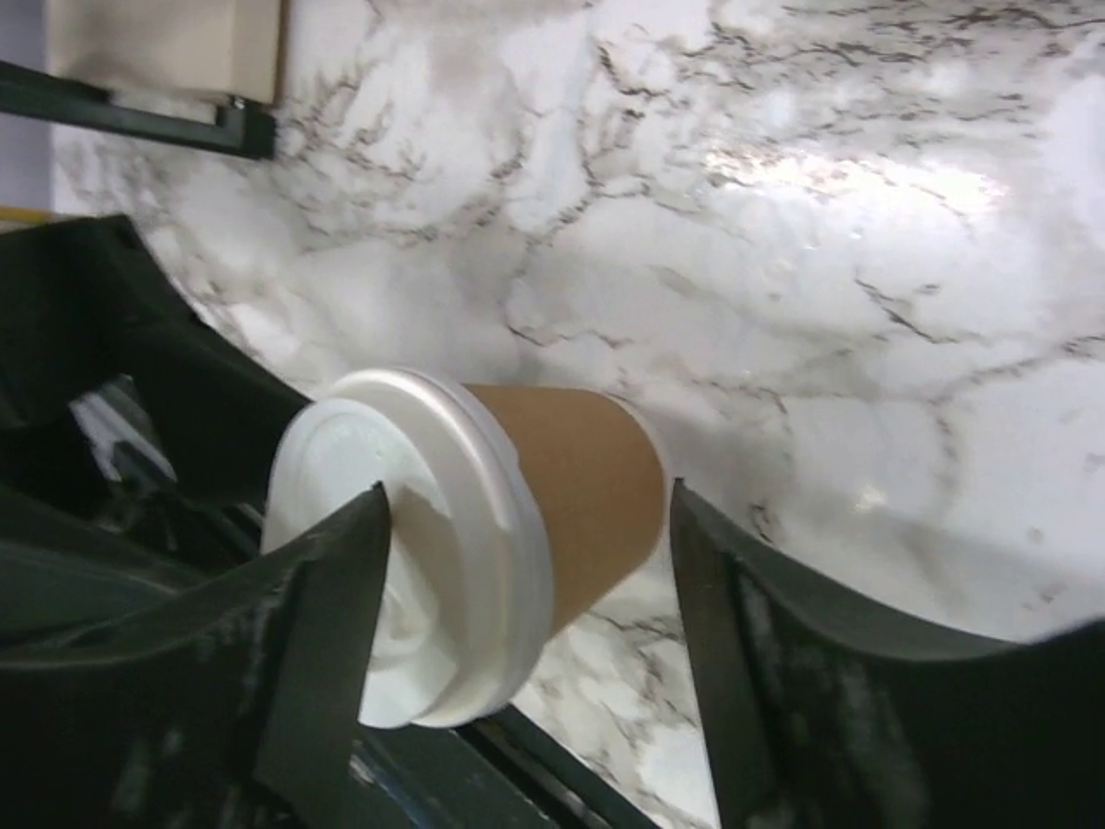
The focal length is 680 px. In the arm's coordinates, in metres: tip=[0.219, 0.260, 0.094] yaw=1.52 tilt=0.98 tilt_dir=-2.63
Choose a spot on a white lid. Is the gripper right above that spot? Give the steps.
White lid: at (467, 613)
Spot straight below the gripper: (529, 507)
Offset right in the picture ≈ -0.001 m
Offset up in the picture ≈ -0.018 m
Picture right, in the arm's axes = (cos(yaw), sin(yaw)) = (cos(1.52), sin(1.52)) = (0.051, 0.999)
Picture up, in the arm's axes = (-sin(yaw), cos(yaw)) = (-0.999, 0.051)
Move = offset right × picture right + offset up × picture up = -0.001 × (0.051, 0.999) + (-0.018) × (-0.999, 0.051) = (0.018, -0.002) m
Goal = tip + move = (0.219, 0.260) + (0.018, -0.002) = (0.237, 0.258) m
Length of the move = √(0.018² + (-0.002)²) = 0.018 m
Lined up (within 0.02 m)? 0.018 < 0.02, so yes
